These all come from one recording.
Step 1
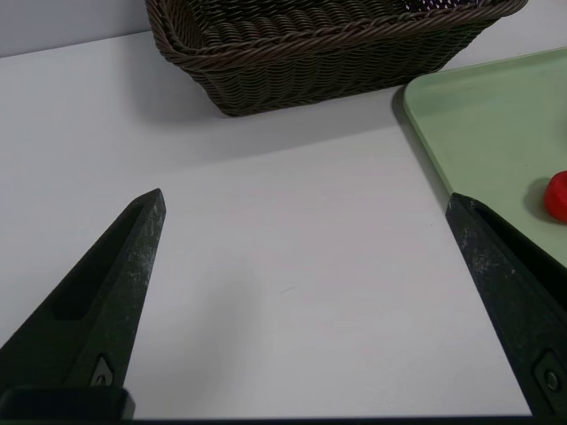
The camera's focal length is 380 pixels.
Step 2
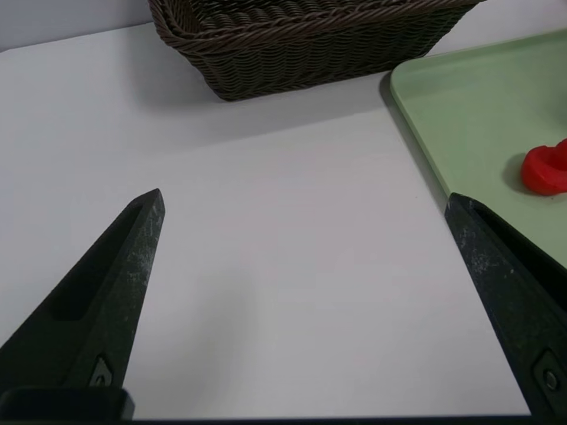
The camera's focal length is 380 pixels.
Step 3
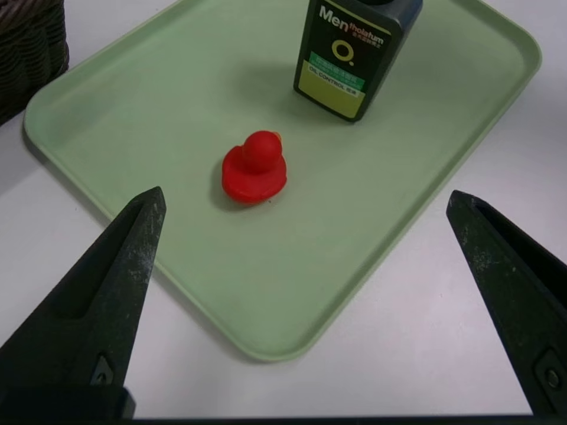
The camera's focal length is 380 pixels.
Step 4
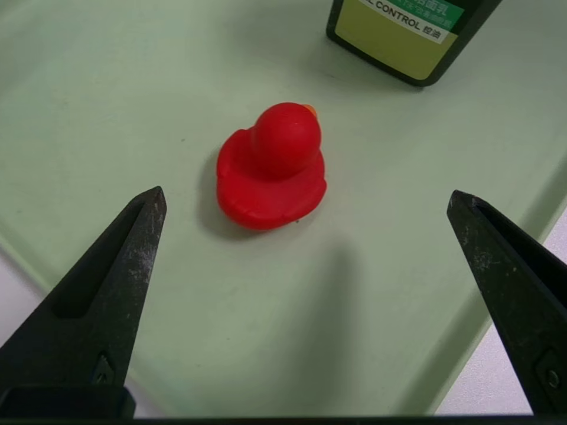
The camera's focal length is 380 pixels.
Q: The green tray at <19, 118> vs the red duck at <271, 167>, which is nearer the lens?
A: the red duck
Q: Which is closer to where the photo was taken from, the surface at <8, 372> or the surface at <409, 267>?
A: the surface at <8, 372>
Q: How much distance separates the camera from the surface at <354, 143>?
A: about 18.2 centimetres
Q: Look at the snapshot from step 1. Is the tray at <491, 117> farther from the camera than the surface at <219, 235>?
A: yes
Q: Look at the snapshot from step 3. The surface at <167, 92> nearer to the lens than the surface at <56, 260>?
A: no
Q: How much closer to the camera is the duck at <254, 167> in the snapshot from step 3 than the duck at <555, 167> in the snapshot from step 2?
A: 5.2 centimetres
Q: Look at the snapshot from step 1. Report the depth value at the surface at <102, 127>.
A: about 36.9 centimetres
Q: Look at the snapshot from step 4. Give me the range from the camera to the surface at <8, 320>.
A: about 14.4 centimetres
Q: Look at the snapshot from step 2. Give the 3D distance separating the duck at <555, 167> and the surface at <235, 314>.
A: about 27.9 centimetres
